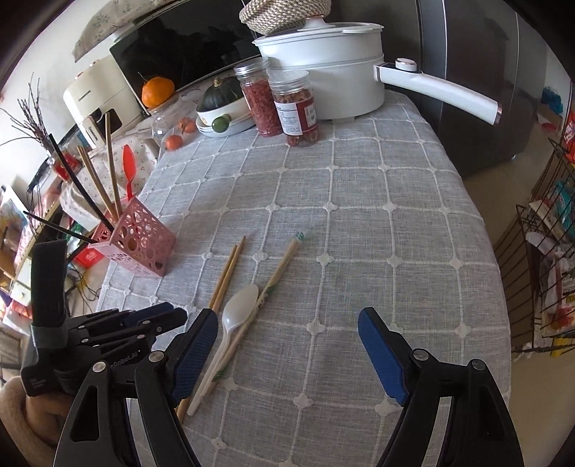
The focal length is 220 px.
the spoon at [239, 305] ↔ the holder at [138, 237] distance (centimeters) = 16
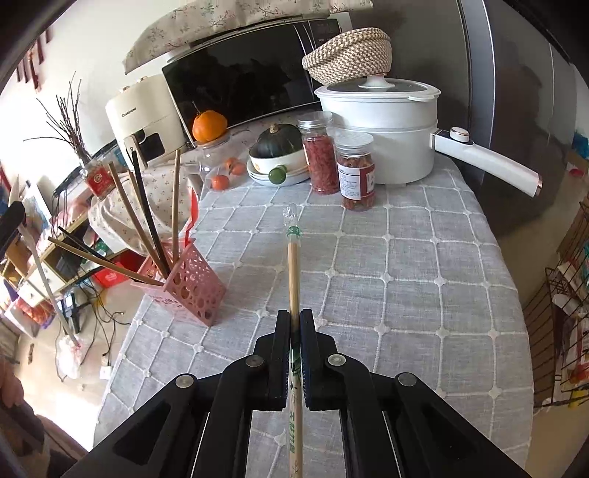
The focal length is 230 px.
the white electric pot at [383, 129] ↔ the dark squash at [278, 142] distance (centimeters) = 21
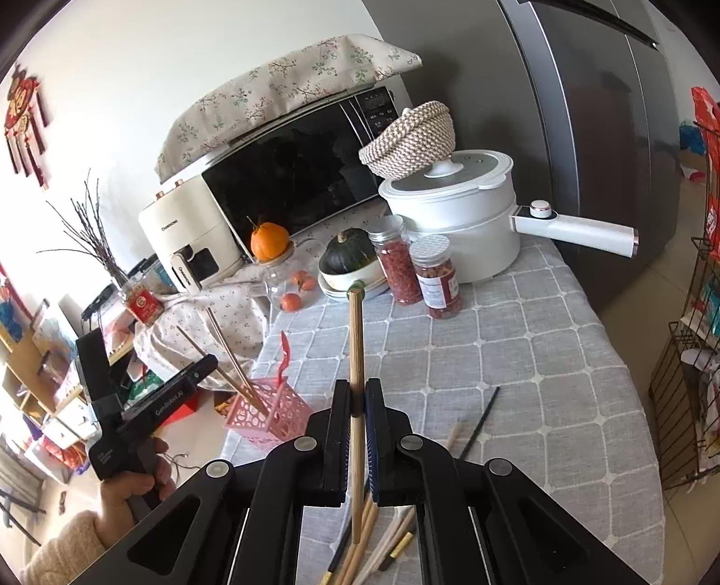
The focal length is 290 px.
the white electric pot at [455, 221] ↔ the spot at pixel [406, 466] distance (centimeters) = 37
